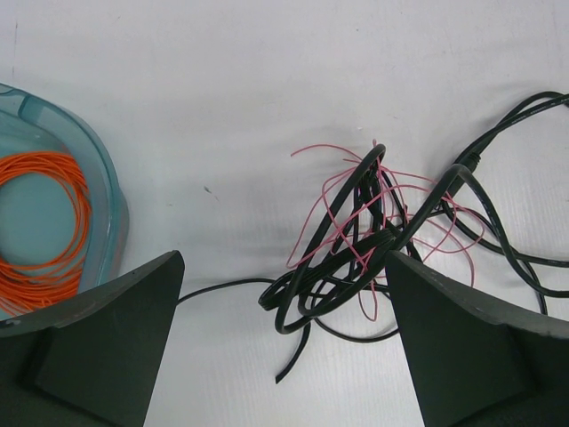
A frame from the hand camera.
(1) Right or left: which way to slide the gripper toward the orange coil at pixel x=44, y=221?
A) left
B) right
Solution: A
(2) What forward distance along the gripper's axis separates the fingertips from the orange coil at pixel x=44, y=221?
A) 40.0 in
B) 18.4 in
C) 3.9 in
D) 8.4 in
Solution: C
